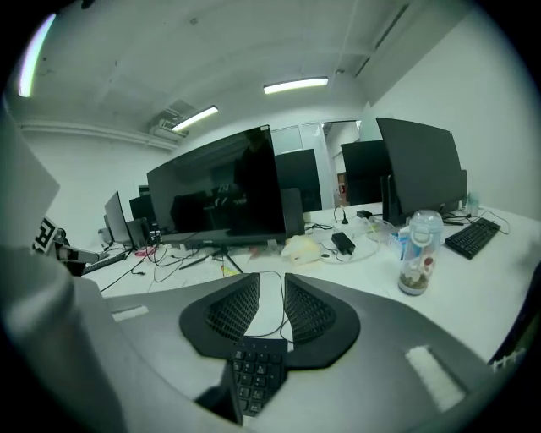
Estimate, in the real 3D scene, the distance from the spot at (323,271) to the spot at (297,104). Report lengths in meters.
3.35
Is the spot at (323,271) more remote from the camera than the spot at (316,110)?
No.
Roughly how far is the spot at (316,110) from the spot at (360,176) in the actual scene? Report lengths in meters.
2.74
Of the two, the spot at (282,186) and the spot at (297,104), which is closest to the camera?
spot at (282,186)
